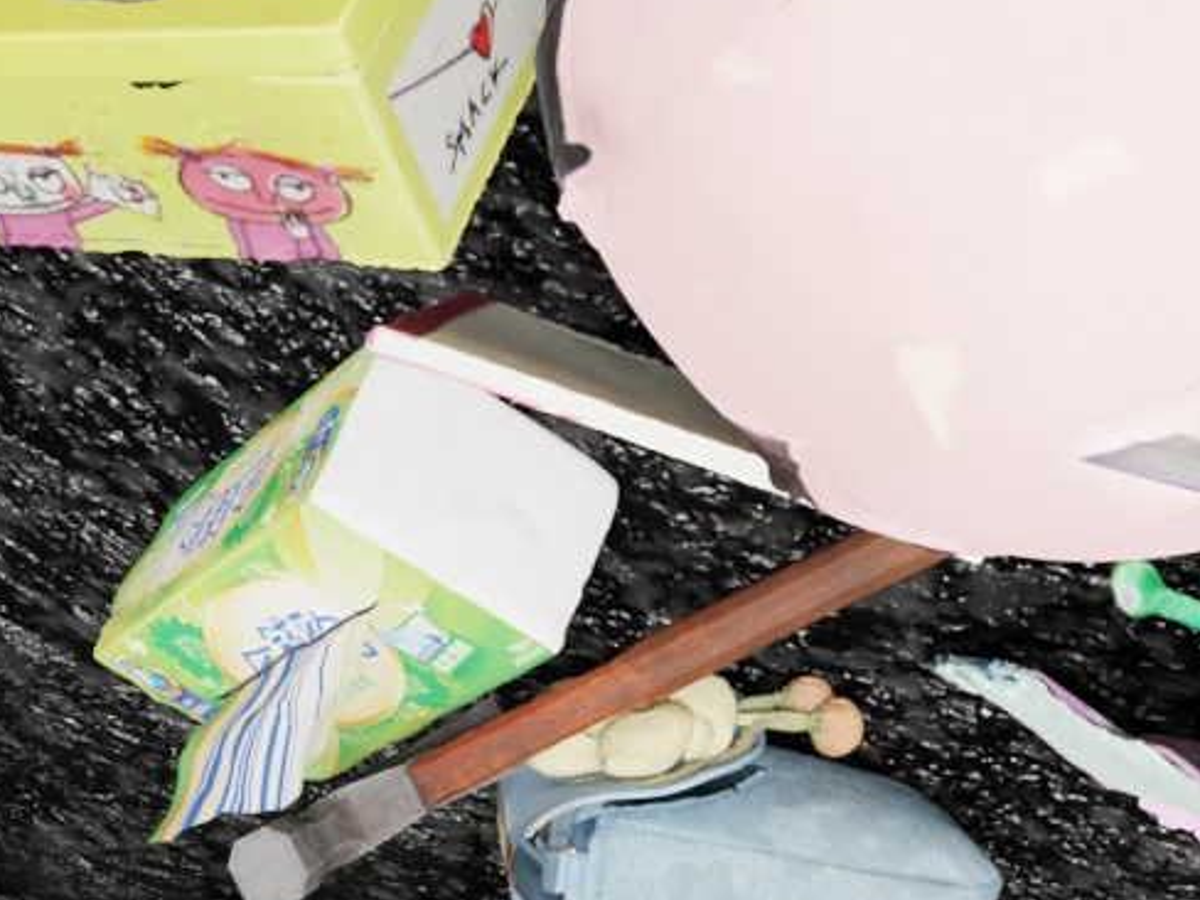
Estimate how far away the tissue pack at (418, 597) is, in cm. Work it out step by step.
Opposite edges: (156, 839), (614, 482)
True size ≈ 20.4 cm
Size in pixels = √((614 - 156)² + (839 - 482)²) = 581 px
Focal length ≈ 2260 px
Depth = focal length · true size / size in pixels = 2260 · 20.4 / 581 = 79.4 cm
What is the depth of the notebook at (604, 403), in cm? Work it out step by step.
Opposite edges: (371, 329), (787, 480)
True size ≈ 12.2 cm
Size in pixels = √((787 - 371)² + (480 - 329)²) = 443 px
Depth = focal length · true size / size in pixels = 2260 · 12.2 / 443 = 62.2 cm
